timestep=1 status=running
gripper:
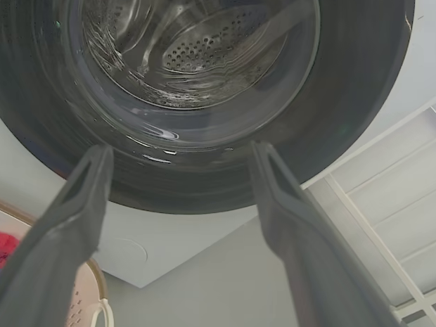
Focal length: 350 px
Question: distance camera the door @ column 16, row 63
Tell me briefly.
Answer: Close to 36.9 cm.

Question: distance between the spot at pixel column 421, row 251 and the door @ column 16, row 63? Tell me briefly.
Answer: Around 206.2 cm.

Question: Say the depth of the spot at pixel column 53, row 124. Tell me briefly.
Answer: Its depth is about 42.4 cm.

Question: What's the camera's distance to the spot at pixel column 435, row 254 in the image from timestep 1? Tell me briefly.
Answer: Around 185.8 cm.

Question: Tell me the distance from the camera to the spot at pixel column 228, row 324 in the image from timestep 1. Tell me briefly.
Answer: Roughly 93.9 cm from the viewpoint.

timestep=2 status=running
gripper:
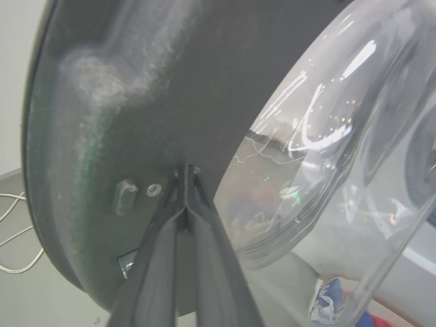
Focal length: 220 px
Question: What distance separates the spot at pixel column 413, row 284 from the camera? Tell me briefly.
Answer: It's roughly 49.5 cm from the lens.

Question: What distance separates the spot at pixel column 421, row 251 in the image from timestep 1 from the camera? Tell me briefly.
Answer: Around 188.6 cm.

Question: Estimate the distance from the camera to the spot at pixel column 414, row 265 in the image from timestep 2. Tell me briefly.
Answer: The depth is 47.8 cm.

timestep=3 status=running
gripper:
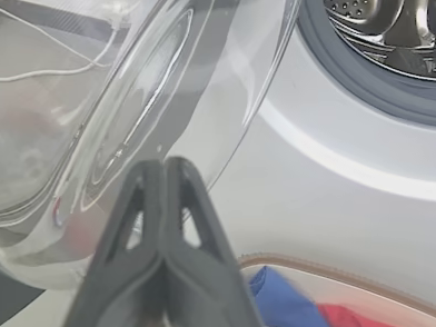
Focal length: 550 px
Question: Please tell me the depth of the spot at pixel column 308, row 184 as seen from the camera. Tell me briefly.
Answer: Maybe 62.1 cm.

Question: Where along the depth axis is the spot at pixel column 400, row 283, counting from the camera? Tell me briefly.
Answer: Looks like 68.2 cm.

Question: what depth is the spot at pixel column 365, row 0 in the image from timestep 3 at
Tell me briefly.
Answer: Somewhere near 87.8 cm.

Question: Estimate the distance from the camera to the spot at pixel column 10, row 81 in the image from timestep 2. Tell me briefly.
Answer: Approximately 64.1 cm.

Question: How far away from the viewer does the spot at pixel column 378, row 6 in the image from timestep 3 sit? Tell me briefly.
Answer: Close to 88.1 cm.

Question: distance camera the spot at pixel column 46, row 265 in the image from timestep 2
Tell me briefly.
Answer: The depth is 55.9 cm.

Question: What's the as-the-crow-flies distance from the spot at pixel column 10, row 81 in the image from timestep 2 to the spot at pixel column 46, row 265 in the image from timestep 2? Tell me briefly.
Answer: 59.2 cm

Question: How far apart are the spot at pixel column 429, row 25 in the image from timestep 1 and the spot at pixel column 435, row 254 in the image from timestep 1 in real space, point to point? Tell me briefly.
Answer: 178.4 cm or so.

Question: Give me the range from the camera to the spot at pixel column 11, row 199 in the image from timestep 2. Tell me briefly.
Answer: Maybe 72.8 cm.

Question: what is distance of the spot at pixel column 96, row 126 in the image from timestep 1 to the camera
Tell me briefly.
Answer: About 44.4 cm from the camera.

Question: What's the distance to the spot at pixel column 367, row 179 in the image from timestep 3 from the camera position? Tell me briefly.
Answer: 60.5 cm or so.

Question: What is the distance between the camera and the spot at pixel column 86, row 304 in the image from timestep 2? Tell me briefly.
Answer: About 50.6 cm from the camera.

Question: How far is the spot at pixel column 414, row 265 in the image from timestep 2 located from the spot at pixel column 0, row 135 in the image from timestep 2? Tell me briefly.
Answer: Estimated: 123.7 cm.

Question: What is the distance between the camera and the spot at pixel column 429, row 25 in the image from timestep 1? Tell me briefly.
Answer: Its depth is about 41.9 cm.

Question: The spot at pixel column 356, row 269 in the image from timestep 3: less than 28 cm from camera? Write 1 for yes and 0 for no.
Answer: 0

